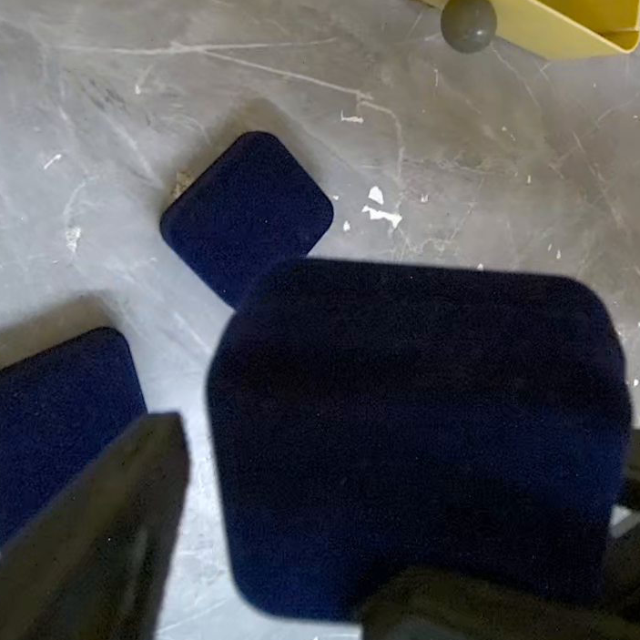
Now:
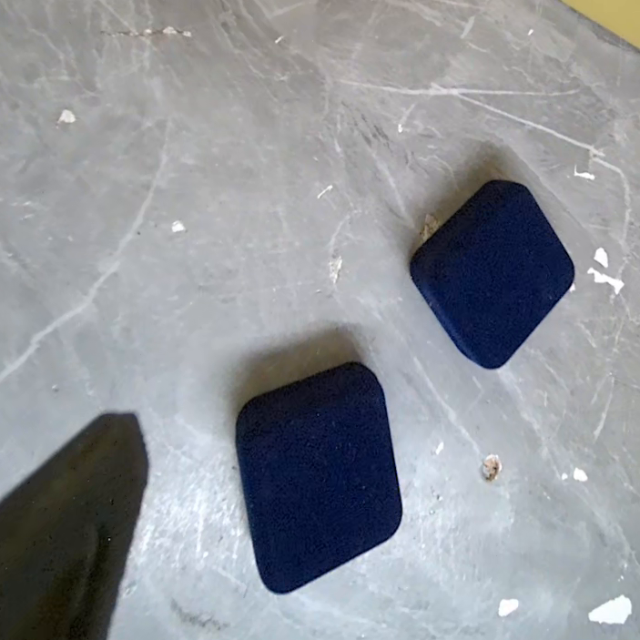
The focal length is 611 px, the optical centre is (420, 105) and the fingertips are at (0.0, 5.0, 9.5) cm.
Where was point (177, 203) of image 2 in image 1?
out of view
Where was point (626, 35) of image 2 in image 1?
out of view
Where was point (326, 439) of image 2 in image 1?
[63, 405]
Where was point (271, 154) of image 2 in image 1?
out of view
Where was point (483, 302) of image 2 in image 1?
[236, 251]
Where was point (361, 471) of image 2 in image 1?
[109, 429]
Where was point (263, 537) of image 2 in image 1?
out of view
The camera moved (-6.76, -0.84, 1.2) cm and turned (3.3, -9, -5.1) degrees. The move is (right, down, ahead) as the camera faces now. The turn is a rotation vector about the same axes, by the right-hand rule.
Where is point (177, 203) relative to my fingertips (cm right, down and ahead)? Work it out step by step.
Same point in image 1: out of view, so can't triangulate
Depth by eye: about 21.8 cm
Right of the camera: about -8.7 cm
Down from the camera: about 3.3 cm
From the fingertips = (right, down, depth) - fingertips = (-8.7, 3.3, 21.8) - (0.0, 5.0, 9.5) = (-8.7, -1.7, 12.3) cm
Is that point where the fingertips would close? no
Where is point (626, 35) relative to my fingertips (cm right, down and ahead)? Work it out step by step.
Same point in image 1: out of view, so can't triangulate
Depth by eye: about 29.9 cm
Right of the camera: about 10.1 cm
Down from the camera: about -3.2 cm
From the fingertips = (right, down, depth) - fingertips = (10.1, -3.2, 29.9) - (0.0, 5.0, 9.5) = (10.1, -8.2, 20.4) cm
Is that point where the fingertips would close? no
